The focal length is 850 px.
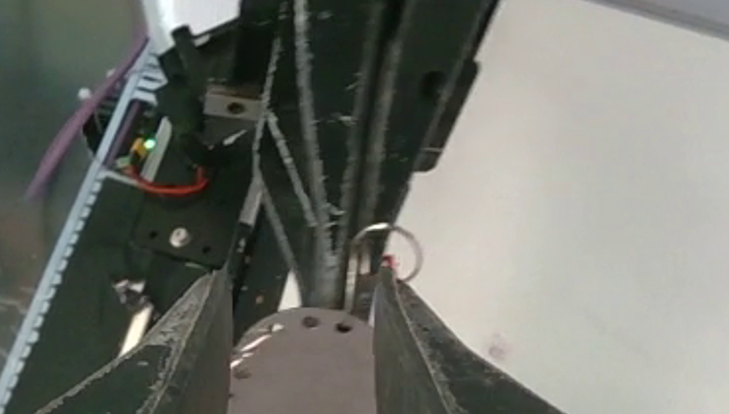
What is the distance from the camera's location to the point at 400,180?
22.4 centimetres

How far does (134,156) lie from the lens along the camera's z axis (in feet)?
2.08

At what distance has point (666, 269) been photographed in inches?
26.57

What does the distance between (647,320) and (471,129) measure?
0.20m

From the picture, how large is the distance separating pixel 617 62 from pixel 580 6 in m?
0.06

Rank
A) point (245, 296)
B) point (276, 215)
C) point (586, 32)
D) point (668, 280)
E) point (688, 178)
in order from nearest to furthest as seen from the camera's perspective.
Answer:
point (276, 215) → point (245, 296) → point (668, 280) → point (688, 178) → point (586, 32)

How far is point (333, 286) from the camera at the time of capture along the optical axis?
0.22 meters

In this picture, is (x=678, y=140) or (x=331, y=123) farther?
(x=678, y=140)

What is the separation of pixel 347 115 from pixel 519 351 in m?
0.44

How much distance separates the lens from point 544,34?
755 mm

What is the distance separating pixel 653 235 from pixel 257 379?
0.53m

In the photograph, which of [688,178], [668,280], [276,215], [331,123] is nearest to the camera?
[331,123]

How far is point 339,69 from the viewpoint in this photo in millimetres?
215

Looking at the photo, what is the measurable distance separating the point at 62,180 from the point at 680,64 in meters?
0.54

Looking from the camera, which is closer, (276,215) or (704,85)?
(276,215)

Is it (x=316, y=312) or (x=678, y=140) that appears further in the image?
(x=678, y=140)

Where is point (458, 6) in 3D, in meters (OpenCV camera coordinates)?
(0.023, -0.049, 0.211)

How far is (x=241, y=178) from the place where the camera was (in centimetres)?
63.6

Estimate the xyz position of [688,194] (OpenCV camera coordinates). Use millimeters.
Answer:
(263, -11, 709)

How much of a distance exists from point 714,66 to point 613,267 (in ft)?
0.76

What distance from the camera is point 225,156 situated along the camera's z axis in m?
0.62

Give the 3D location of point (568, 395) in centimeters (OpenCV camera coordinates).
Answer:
(14.4, 13.4, 61.7)

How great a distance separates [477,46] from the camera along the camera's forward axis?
8.97 inches
